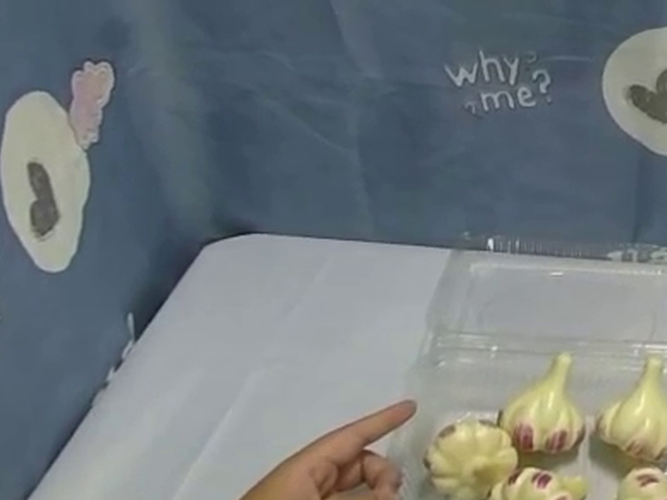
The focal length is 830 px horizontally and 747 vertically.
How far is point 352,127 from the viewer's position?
739 millimetres

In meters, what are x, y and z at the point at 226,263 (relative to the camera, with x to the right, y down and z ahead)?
(-0.088, 0.012, 0.811)

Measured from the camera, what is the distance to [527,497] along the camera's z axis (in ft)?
1.71

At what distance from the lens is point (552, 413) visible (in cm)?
57.5

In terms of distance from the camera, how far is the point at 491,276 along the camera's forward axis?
29.86 inches

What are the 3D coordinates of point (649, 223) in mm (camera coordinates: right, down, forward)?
(277, -24, 714)

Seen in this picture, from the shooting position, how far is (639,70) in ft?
2.01

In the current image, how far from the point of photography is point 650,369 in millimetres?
568

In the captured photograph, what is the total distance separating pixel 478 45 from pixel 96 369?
0.40 metres

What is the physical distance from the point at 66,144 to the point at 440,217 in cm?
29.3

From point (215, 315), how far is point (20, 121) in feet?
0.84

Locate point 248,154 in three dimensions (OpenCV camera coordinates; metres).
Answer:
(-0.070, -0.095, 0.799)

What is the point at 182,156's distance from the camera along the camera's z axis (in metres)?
0.81

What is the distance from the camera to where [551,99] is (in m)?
0.67

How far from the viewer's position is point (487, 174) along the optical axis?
0.73 metres
